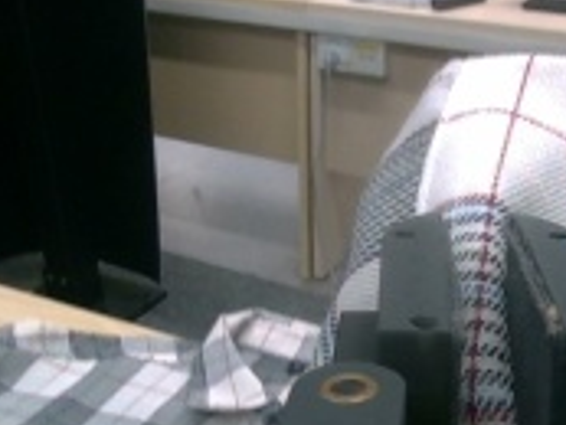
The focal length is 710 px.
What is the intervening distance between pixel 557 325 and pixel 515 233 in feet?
0.088

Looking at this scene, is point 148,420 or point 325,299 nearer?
point 148,420

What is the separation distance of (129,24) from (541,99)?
1.440 metres

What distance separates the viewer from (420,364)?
0.242 ft

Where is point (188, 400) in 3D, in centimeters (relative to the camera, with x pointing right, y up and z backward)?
(-6.1, -12.6, -49.2)

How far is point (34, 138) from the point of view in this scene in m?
1.616

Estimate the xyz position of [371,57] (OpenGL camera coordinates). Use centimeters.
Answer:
(20.7, 35.8, -163.9)

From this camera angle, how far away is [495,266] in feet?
0.323

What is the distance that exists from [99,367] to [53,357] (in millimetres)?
36

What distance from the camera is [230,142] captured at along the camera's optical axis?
6.462 ft

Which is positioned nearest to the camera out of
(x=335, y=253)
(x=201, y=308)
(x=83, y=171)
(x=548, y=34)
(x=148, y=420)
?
(x=148, y=420)

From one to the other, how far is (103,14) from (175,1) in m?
0.411

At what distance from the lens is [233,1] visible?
177.5 centimetres

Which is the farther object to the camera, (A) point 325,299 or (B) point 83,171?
(A) point 325,299

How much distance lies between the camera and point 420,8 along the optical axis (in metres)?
1.592

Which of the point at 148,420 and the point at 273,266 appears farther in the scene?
the point at 273,266

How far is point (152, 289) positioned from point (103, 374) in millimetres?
1388

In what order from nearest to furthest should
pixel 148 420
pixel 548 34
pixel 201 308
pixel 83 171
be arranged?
pixel 148 420 < pixel 548 34 < pixel 83 171 < pixel 201 308

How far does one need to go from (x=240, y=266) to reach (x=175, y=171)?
2.681 ft

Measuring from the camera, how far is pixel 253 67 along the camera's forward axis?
1.832 meters

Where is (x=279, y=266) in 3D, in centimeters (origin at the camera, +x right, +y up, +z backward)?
(-0.1, -15.7, -208.6)

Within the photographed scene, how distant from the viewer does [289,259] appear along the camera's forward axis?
211.2 cm

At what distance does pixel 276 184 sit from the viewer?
8.595 feet
